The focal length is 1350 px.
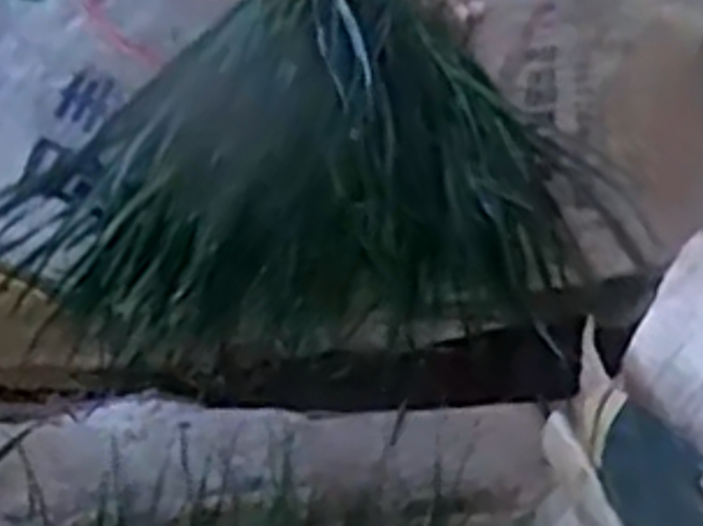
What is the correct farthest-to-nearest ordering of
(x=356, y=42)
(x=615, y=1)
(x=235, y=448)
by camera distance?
(x=615, y=1) > (x=356, y=42) > (x=235, y=448)

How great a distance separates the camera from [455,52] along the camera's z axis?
4.264 feet

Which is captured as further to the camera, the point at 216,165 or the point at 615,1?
the point at 615,1

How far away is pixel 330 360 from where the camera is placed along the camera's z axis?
1.032 m

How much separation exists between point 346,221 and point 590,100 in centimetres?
32.5

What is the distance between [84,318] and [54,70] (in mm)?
310

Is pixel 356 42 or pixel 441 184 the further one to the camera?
pixel 356 42

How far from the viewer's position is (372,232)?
106.6cm

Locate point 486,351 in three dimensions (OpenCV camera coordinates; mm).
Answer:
(107, 70, 1067)

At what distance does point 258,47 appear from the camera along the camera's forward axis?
3.859 ft

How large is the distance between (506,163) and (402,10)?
23.9 centimetres

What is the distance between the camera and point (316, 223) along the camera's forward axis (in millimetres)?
1067

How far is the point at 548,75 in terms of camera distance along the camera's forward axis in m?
1.293

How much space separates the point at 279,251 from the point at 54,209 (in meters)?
0.206

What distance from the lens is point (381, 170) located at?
1.067m

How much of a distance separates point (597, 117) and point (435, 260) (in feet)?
0.866

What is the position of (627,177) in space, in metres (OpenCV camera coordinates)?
(0.224, -0.069, 1.089)

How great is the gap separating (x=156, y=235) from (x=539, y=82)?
16.58 inches

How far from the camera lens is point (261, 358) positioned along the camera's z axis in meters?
1.066

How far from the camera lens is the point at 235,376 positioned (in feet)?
3.479

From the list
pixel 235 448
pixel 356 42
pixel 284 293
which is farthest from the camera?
pixel 356 42

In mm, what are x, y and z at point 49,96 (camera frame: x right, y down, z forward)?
(-274, -151, 1252)
